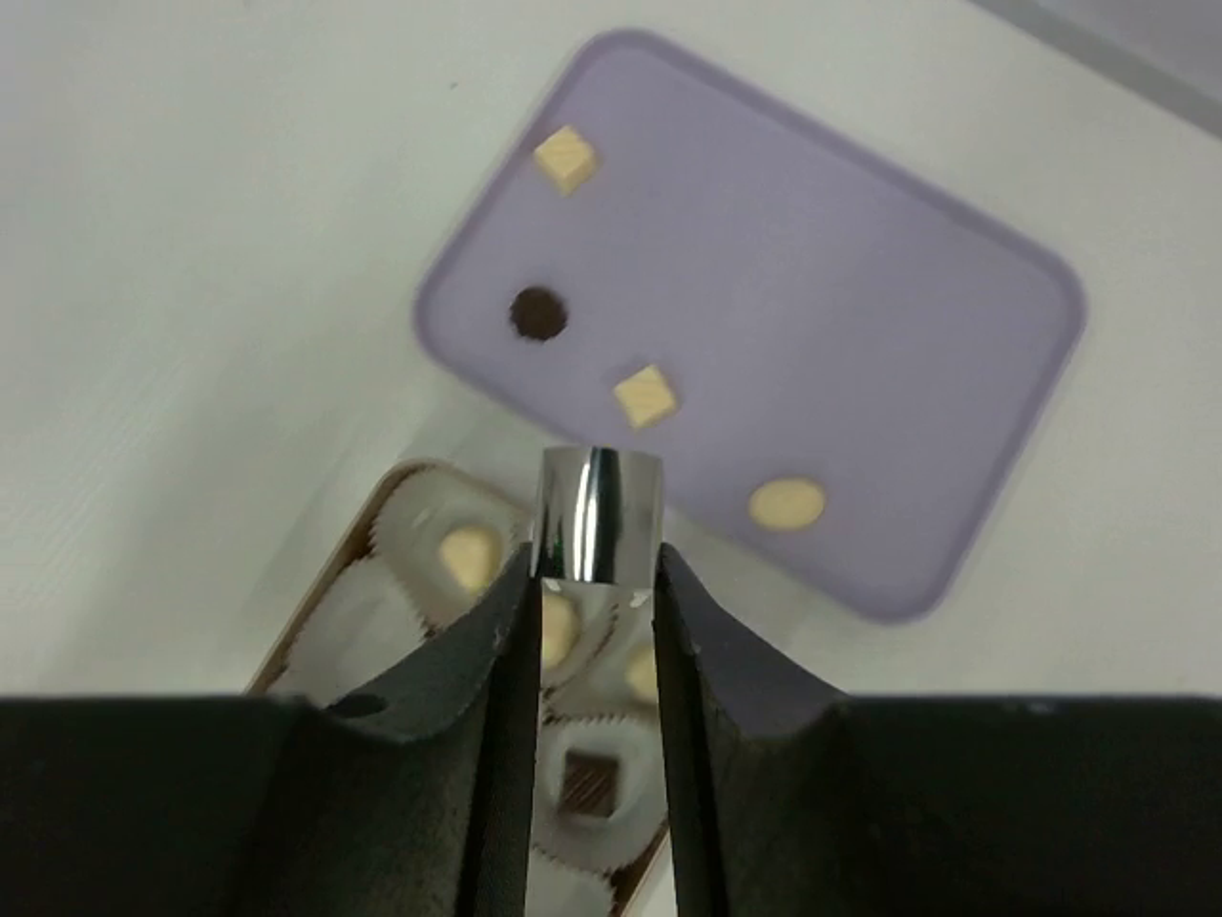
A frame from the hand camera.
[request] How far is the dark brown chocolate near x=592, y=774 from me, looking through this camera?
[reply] 347 mm
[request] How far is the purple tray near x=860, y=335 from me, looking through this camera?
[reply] 393 mm
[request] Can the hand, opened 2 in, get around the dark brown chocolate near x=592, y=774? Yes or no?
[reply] yes
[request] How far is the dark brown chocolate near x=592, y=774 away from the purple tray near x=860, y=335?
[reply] 259 mm
